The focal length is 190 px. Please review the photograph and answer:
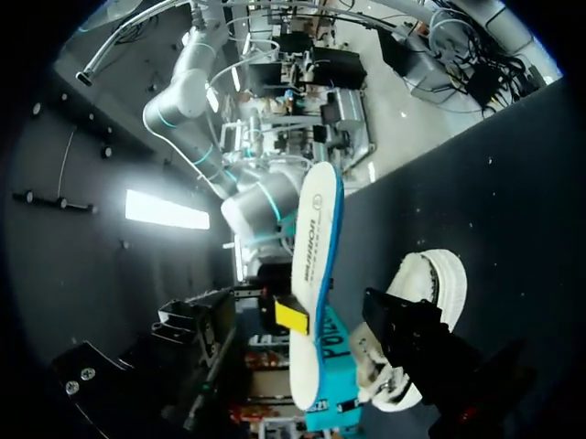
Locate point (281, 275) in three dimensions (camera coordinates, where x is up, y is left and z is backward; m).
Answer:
(-0.064, 0.026, -0.245)

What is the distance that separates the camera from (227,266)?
19.440 ft

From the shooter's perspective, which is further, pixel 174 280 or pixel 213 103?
pixel 213 103

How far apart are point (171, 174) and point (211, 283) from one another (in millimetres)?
3625

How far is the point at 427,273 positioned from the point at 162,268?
3.981 m

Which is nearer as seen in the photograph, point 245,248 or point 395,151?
point 245,248

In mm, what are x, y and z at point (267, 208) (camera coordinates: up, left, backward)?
(36, 68, -382)

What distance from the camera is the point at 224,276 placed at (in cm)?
590.3

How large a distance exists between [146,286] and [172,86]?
10.291 feet

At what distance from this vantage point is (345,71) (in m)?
1.506

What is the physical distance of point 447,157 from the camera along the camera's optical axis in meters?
0.153

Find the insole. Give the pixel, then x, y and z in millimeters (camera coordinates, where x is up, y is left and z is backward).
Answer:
(313, 248), at (-16, -9, -146)

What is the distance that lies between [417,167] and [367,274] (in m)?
0.255

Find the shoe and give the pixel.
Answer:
[430, 279]

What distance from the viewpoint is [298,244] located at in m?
0.173

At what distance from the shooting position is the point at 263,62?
57.13 inches

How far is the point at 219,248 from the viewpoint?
229.96 inches

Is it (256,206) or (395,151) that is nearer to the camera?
(256,206)

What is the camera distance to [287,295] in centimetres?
18.2
